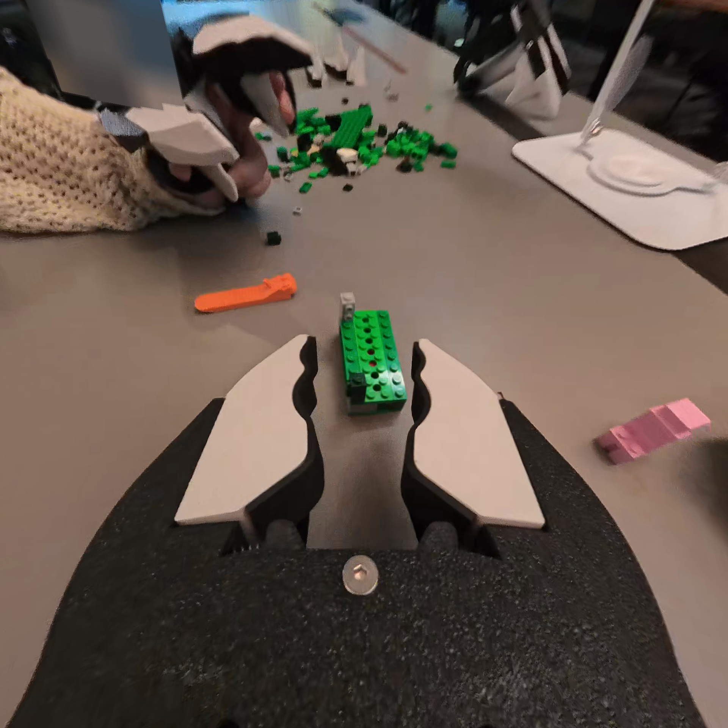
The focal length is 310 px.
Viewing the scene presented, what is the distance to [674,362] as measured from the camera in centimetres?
20.1

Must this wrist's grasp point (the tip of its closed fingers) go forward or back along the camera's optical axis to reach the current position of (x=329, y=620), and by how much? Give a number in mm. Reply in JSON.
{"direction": "back", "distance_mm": 99}

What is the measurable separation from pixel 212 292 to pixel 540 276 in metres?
0.261

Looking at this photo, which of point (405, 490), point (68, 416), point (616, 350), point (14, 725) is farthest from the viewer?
point (616, 350)

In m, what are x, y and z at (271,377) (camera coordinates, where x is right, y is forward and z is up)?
(-0.030, 0.100, -0.004)

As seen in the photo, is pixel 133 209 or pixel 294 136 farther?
pixel 294 136

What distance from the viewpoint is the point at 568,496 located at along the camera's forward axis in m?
0.066

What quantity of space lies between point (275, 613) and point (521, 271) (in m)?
0.275

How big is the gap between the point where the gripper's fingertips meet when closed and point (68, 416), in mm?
179

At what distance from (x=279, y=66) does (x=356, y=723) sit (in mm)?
255

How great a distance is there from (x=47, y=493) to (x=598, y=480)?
28.2 centimetres

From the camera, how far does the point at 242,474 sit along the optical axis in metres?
0.069

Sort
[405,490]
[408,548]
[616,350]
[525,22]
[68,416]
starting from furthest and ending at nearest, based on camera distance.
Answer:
[525,22] > [616,350] > [68,416] > [408,548] > [405,490]

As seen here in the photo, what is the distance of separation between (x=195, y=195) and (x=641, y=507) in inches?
14.28

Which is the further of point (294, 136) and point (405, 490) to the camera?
point (294, 136)

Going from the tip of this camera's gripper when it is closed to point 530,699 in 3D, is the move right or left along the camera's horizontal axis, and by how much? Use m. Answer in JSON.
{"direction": "right", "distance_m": 0.021}

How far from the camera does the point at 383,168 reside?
13.77 inches

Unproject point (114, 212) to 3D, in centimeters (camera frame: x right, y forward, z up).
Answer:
(-22.0, 26.9, 13.4)

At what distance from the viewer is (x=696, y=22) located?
114.1 centimetres

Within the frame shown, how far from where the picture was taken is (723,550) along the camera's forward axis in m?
0.141

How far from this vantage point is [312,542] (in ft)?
0.470

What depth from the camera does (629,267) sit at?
25.5 centimetres

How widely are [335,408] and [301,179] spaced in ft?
0.922

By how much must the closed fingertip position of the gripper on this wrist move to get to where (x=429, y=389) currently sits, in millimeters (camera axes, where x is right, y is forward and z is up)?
(20, -48, -18)

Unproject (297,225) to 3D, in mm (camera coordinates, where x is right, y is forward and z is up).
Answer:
(-62, 286, 130)

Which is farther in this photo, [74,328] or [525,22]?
[525,22]

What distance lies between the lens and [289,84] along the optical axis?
201mm
